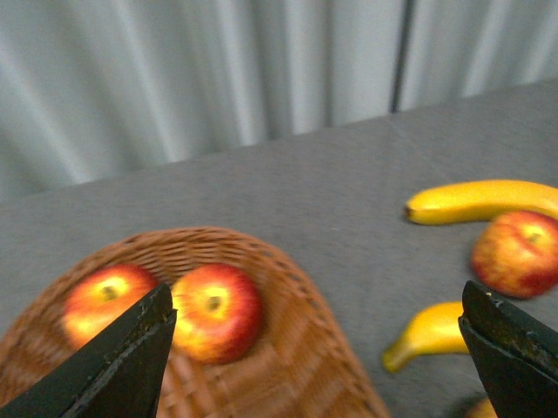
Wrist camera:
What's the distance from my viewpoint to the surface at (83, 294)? 25.2 cm
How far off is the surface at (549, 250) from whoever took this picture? 26.9 cm
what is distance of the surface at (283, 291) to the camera 26.6 cm
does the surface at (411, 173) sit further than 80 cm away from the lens no
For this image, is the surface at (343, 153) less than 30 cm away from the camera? no
